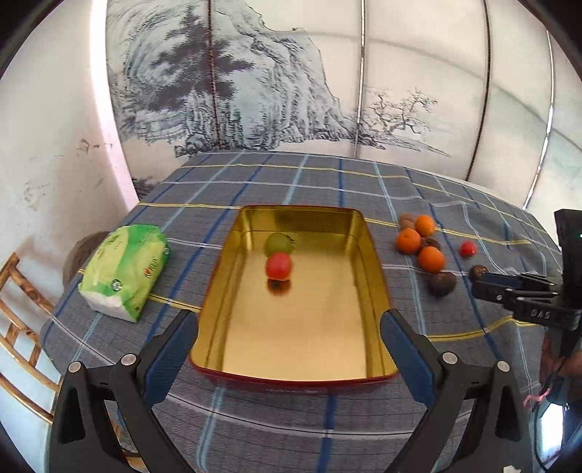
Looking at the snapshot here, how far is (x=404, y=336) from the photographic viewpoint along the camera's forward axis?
3.12 inches

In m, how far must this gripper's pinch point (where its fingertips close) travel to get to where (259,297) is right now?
0.139

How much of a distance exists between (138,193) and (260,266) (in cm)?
96.1

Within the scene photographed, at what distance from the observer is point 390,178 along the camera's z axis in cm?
52.5

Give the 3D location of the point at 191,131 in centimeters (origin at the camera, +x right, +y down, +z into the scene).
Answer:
(-37.0, -43.6, 70.2)

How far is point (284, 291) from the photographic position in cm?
27.0

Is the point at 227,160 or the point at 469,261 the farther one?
the point at 227,160

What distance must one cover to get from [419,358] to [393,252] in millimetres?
282

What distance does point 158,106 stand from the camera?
2.023 feet

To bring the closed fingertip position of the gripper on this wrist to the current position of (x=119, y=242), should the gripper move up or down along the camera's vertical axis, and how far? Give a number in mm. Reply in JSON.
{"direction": "up", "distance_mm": 41}

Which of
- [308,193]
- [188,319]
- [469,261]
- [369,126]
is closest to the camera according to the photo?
[188,319]

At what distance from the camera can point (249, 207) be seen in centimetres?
32.2

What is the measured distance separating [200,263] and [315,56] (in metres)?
0.701

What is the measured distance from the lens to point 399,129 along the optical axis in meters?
0.647

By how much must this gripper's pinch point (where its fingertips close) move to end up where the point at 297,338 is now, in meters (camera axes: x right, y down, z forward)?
(0.009, 0.061, 0.092)

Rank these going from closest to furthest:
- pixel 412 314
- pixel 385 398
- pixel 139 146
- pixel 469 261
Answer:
pixel 385 398 → pixel 412 314 → pixel 469 261 → pixel 139 146

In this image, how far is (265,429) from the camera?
14.8cm

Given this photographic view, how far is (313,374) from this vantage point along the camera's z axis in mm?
192

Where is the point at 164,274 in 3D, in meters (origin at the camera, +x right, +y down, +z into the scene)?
(-0.180, 0.040, 0.285)

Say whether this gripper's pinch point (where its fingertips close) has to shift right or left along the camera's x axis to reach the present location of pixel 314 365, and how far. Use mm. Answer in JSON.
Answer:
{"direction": "right", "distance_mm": 24}

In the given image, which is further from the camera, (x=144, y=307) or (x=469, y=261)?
(x=469, y=261)

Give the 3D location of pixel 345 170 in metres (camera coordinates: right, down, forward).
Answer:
(0.146, -0.201, 0.555)

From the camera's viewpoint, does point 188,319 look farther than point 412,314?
No

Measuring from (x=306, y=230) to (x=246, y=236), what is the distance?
0.307 feet

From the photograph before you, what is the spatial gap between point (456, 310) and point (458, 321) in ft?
0.058

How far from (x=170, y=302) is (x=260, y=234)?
0.169 meters

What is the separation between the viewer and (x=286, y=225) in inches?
13.56
